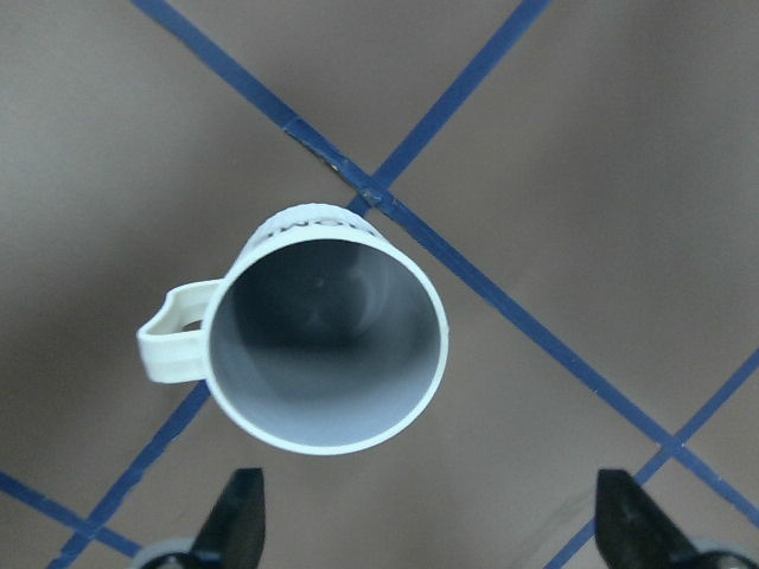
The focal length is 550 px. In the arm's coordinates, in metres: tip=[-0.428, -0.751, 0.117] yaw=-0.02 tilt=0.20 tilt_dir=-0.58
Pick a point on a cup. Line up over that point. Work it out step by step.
Cup: at (317, 346)
Where the gripper would land: (397, 417)
Gap right in the image: about -0.025 m
Gap up in the image: about 0.001 m
Image right, in the arm's axes = (cos(yaw), sin(yaw)) = (cos(-0.02), sin(-0.02)) = (1.000, -0.020)
Image up, in the arm's axes = (-sin(yaw), cos(yaw)) = (0.020, 1.000)
Move = gap right * image right + gap up * image up = -0.025 * (1.000, -0.020) + 0.001 * (0.020, 1.000) = (-0.025, 0.002) m
Target = tip + move = (-0.428, -0.751) + (-0.025, 0.002) = (-0.453, -0.749) m
Length of the move = sqrt((-0.025)^2 + 0.002^2) = 0.025 m
Already lined up (within 0.02 m)? 0.025 >= 0.02, so no
